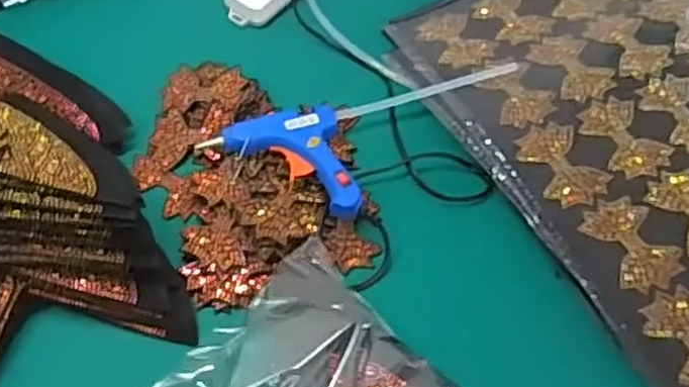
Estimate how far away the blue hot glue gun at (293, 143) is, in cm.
62.3
